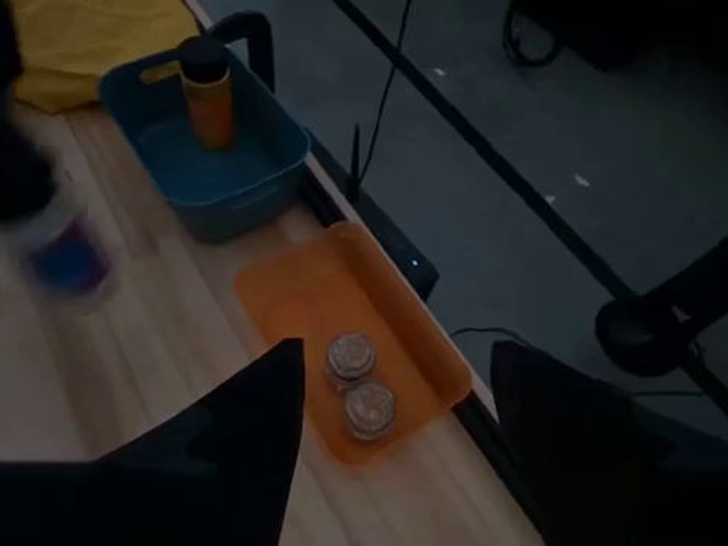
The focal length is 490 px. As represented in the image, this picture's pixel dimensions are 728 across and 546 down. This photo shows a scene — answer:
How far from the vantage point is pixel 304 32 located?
7.271 feet

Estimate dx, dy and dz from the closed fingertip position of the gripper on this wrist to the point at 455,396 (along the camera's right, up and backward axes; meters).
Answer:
(0.063, -0.078, -0.280)

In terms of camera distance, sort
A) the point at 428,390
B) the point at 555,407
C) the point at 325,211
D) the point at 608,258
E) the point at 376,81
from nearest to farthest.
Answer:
1. the point at 555,407
2. the point at 428,390
3. the point at 325,211
4. the point at 608,258
5. the point at 376,81

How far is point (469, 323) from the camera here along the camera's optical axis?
1541 millimetres

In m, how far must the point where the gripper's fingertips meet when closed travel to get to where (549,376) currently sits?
0.033

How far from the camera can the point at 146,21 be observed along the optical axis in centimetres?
58.1

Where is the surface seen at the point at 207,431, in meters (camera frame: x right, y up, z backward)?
(-0.021, -0.021, -0.066)

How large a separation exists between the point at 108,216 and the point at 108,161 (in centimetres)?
7.4

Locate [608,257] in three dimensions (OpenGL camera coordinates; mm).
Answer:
(868, 56, -1755)

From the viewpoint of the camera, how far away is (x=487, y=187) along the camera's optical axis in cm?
185.9

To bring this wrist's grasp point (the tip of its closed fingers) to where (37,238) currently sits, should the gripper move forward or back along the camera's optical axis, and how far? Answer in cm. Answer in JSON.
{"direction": "forward", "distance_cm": 16.0}

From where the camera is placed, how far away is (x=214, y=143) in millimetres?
546

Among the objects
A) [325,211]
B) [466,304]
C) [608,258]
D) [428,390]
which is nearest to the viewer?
[428,390]

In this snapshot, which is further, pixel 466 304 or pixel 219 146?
pixel 466 304

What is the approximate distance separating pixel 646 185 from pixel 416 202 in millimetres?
970

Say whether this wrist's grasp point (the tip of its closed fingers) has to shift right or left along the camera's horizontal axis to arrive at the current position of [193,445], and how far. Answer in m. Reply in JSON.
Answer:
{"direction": "left", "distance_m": 0.031}

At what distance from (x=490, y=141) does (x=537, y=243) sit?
501 mm

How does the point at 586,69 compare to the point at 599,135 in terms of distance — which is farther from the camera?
the point at 586,69

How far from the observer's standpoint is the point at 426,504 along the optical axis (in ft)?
1.300

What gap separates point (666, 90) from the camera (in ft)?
7.653

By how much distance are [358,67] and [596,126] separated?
1057 mm

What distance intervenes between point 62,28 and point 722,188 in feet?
7.668

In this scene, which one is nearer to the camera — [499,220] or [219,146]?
[219,146]

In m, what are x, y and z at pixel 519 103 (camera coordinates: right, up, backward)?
(0.673, 0.732, -2.148)

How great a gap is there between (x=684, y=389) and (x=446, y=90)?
144.2 centimetres

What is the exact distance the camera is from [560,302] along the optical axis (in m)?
1.626

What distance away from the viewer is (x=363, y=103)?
201.5cm
